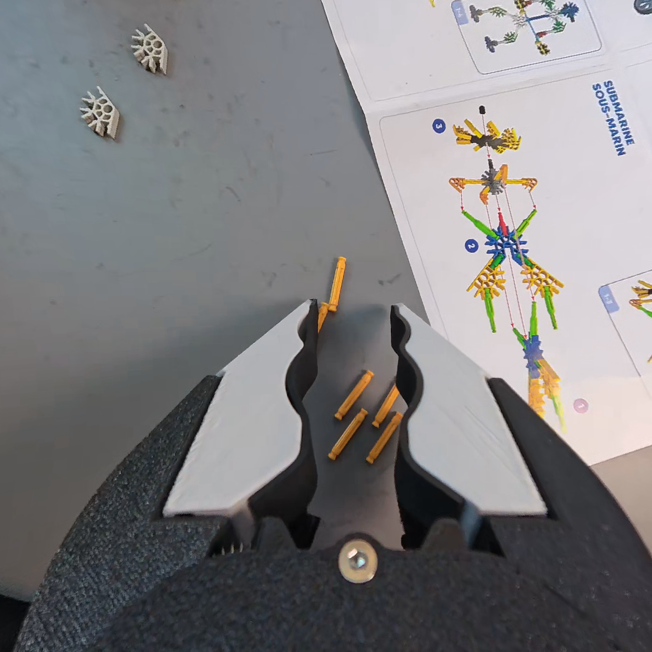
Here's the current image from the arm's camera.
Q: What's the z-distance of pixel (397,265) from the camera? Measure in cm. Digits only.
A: 16.1
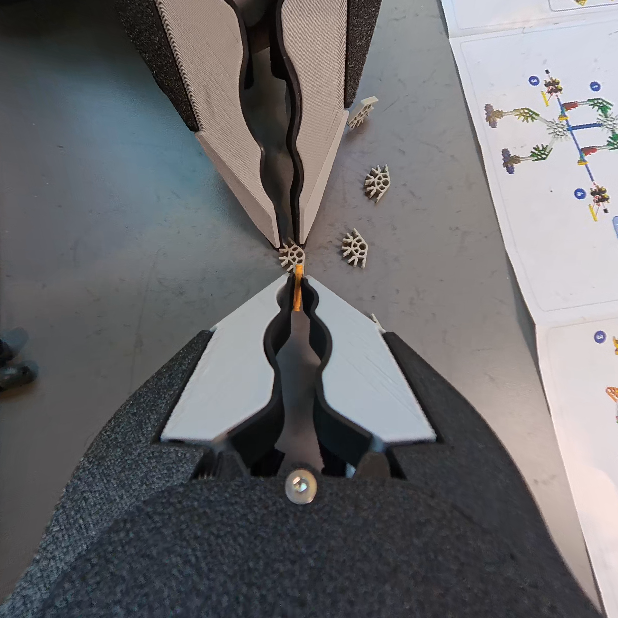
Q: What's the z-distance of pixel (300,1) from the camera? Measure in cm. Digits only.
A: 9.4
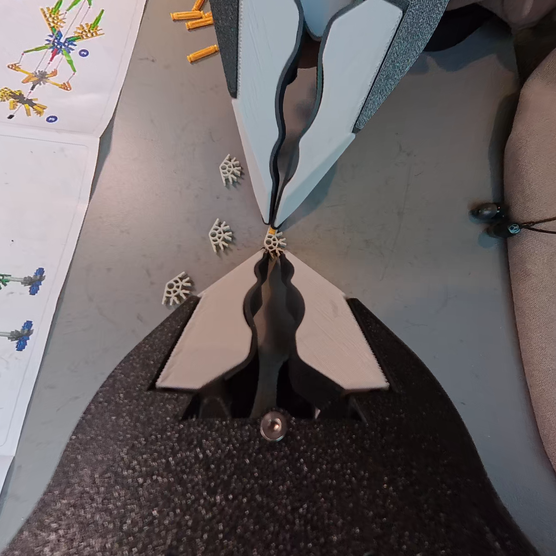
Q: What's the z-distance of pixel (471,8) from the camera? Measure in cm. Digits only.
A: 19.4
